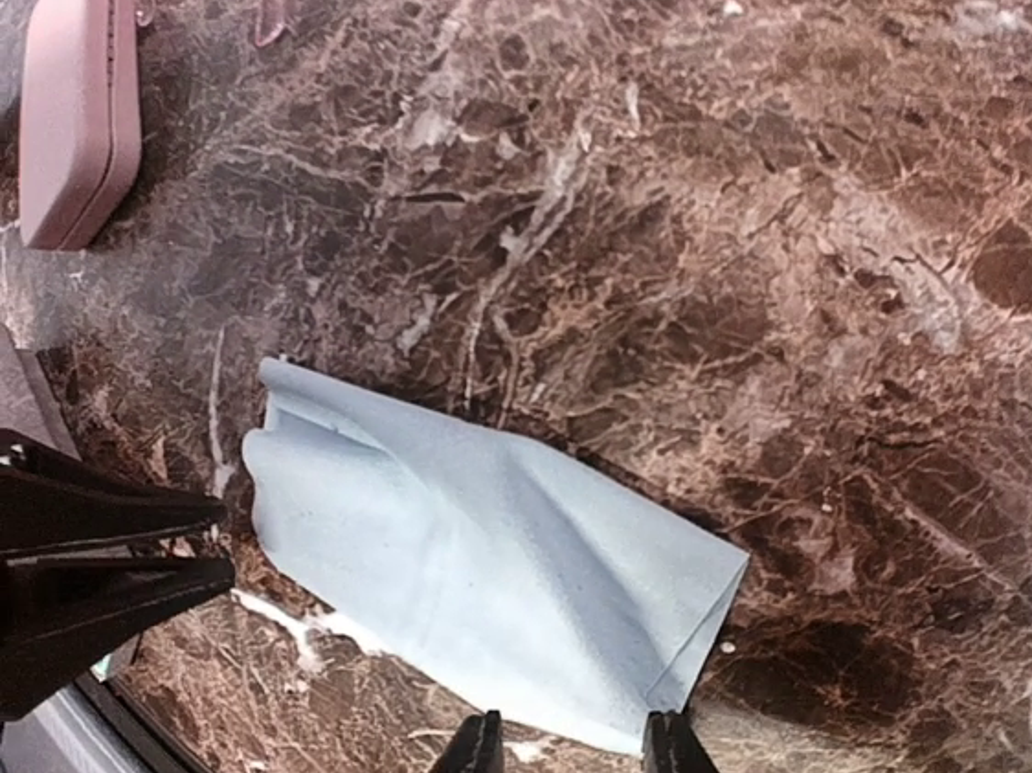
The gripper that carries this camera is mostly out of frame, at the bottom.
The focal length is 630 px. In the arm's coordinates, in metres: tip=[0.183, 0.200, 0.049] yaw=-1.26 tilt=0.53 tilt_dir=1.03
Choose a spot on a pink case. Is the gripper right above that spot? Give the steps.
Pink case: pixel (79, 94)
Where the gripper would land: (636, 655)
Error right in the image ≈ -0.205 m
Error up in the image ≈ 0.174 m
Image right, in the arm's axes = (cos(yaw), sin(yaw)) = (cos(-1.26), sin(-1.26)) = (0.306, -0.952)
Image up, in the arm's axes = (-sin(yaw), cos(yaw)) = (0.952, 0.306)
Move = error right × image right + error up × image up = -0.205 × (0.306, -0.952) + 0.174 × (0.952, 0.306) = (0.103, 0.248) m
Goal = tip + move = (0.183, 0.200) + (0.103, 0.248) = (0.286, 0.448) m
Length of the move = √(0.103² + 0.248²) = 0.269 m
Lined up (within 0.02 m)? 0.269 ≥ 0.02, so no
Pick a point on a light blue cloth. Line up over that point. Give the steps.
Light blue cloth: pixel (553, 595)
Where the gripper would land: (636, 655)
Error right in the image ≈ -0.018 m
Error up in the image ≈ 0.013 m
Image right, in the arm's axes = (cos(yaw), sin(yaw)) = (cos(-1.26), sin(-1.26)) = (0.306, -0.952)
Image up, in the arm's axes = (-sin(yaw), cos(yaw)) = (0.952, 0.306)
Move = error right × image right + error up × image up = -0.018 × (0.306, -0.952) + 0.013 × (0.952, 0.306) = (0.007, 0.021) m
Goal = tip + move = (0.183, 0.200) + (0.007, 0.021) = (0.190, 0.221) m
Length of the move = √(0.007² + 0.021²) = 0.022 m
Lined up before moving (within 0.02 m)? 0.022 ≥ 0.02, so no
